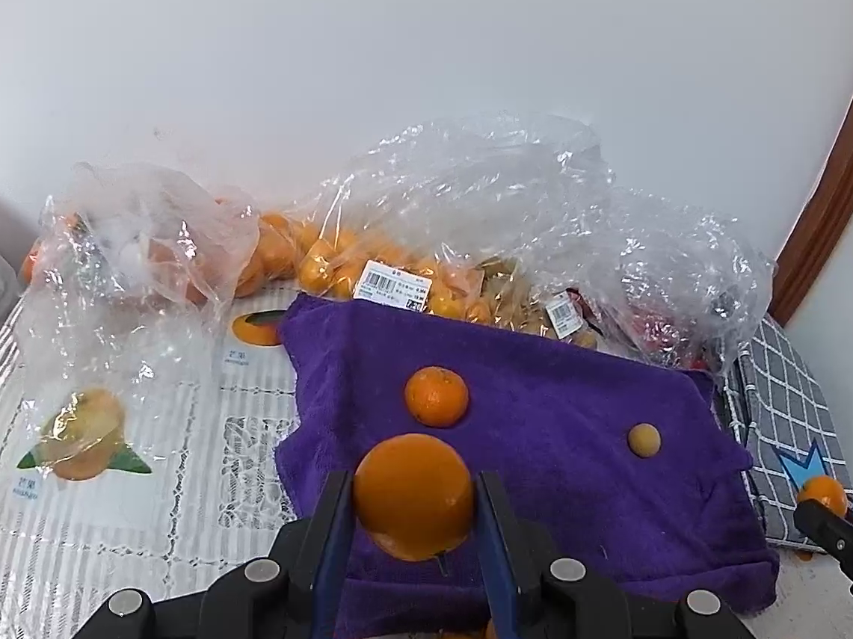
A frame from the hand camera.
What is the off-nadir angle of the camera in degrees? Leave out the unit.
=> 55
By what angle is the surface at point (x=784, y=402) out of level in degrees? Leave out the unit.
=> 21
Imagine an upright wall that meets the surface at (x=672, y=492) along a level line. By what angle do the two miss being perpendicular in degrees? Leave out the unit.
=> 3
